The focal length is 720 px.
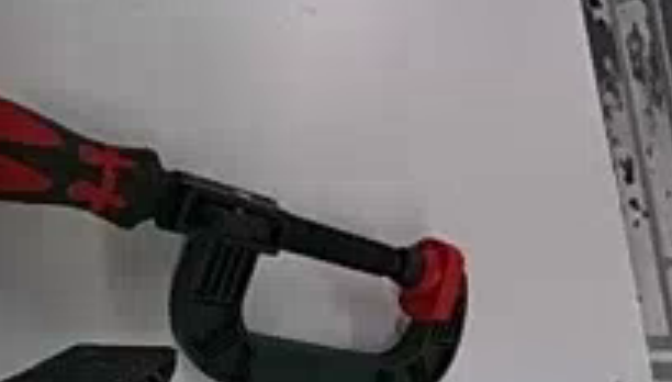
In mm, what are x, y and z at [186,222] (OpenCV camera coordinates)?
(-41, 8, 207)

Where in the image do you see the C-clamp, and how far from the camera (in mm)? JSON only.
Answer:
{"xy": [324, 373], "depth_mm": 248}

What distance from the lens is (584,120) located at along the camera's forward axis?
15.16 inches

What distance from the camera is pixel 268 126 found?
0.268m

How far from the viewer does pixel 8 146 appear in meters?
0.183

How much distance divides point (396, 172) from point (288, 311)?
2.97 inches

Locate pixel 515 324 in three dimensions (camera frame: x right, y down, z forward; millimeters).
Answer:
(83, 62, 327)

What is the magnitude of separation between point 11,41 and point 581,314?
0.279 m

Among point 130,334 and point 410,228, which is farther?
point 410,228

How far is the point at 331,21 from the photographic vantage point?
0.962ft

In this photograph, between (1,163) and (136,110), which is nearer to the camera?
(1,163)

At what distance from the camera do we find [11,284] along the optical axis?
0.212 meters

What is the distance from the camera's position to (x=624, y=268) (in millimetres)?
384

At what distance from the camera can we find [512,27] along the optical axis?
0.362 m

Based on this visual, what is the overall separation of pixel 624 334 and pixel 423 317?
170 millimetres

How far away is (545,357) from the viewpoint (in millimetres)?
335

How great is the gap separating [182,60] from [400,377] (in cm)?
13.7

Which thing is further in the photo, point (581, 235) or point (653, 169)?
point (653, 169)
